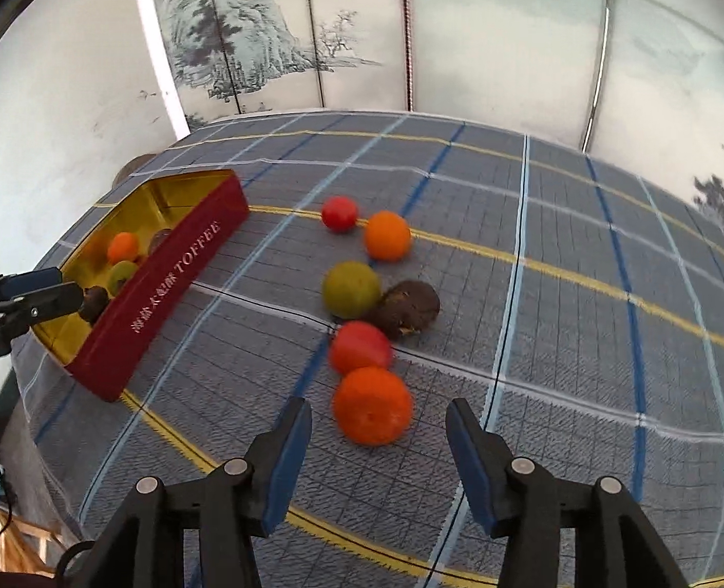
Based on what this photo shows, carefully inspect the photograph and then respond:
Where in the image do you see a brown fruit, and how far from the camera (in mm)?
(406,308), 173 mm

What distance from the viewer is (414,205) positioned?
0.937 feet

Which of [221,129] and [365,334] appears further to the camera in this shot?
[221,129]

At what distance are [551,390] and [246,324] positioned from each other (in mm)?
203

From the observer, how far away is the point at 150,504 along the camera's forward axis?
0.05 meters

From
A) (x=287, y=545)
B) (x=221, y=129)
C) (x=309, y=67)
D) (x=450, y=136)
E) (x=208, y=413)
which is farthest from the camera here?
(x=309, y=67)

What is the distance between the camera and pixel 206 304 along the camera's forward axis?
227 mm

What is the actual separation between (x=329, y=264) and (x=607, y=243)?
26.2cm

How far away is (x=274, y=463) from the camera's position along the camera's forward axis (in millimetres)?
73

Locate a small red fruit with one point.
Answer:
[339,213]

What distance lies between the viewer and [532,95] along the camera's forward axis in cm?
59.9

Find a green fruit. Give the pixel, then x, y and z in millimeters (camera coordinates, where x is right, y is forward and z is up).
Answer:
(350, 290), at (-6, 183, 2)

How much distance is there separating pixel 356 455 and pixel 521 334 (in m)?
0.12

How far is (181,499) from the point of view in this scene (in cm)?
6.0

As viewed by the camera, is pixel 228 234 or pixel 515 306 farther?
pixel 228 234

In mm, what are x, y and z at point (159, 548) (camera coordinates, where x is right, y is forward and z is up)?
(-46, 41, -54)

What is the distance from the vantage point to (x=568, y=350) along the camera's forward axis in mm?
169

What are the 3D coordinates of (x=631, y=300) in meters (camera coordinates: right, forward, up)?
(0.220, 0.189, 0.001)

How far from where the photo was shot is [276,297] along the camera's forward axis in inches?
8.79

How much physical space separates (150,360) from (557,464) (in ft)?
0.91
